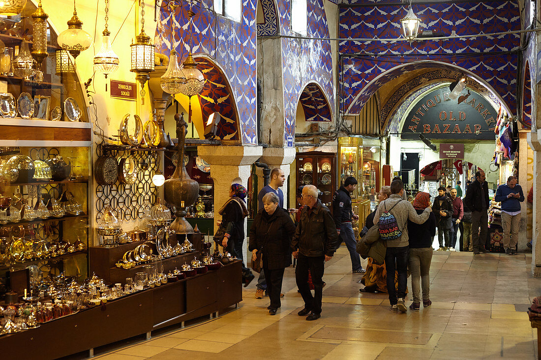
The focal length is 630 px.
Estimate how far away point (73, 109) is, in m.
6.273
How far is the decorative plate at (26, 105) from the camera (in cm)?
575.4
